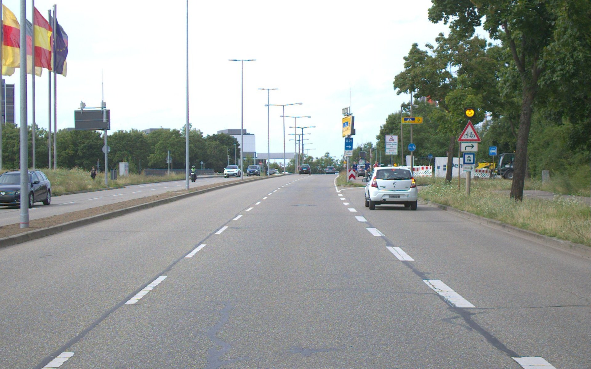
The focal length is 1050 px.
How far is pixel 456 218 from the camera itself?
30.7m

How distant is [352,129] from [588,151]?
28.2m

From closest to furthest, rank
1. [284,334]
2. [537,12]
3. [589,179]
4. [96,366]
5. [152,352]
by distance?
[96,366] < [152,352] < [284,334] < [537,12] < [589,179]

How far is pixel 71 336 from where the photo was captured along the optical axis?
9.46 m

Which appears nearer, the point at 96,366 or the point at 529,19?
the point at 96,366

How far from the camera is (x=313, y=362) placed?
28.1 ft

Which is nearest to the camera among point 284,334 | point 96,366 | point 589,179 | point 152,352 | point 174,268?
point 96,366

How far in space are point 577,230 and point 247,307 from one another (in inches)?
453

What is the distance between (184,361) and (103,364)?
2.09 ft

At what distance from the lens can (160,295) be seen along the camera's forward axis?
1263 centimetres

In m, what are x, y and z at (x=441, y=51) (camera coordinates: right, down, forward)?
(8.26, -7.20, 58.86)

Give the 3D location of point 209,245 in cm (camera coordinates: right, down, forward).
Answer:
(-158, 122, 1989)

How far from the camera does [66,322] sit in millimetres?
10429

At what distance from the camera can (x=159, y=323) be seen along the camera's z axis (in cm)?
1039

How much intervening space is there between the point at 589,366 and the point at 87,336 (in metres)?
4.38

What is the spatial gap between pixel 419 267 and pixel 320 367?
28.7 ft

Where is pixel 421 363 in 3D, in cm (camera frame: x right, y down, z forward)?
(101, 144, 836)

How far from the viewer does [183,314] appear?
10.9 meters

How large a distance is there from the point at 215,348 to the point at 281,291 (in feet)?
13.3

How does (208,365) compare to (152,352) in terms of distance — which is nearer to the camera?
(208,365)

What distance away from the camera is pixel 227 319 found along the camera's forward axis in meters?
10.7

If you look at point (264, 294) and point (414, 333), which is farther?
point (264, 294)

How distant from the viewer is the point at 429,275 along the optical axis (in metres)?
15.2
